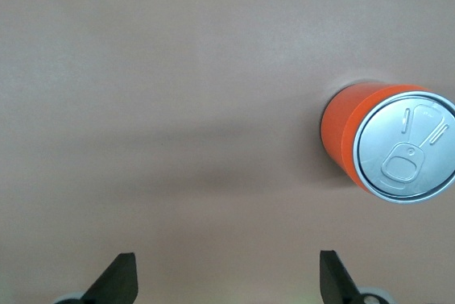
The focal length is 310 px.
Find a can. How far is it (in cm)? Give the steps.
Location: (398, 139)
Edges: (368, 191), (420, 86)
Size in the image = sqrt((420 - 368)^2 + (191 - 86)^2) = 117 px
True size: about 16.5 cm
Distance from the camera = focal length * true size / size in the image = 310 * 16.5 / 117 = 43.7 cm
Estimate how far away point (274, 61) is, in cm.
62.1
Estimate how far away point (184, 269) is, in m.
0.726
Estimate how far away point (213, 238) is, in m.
0.706
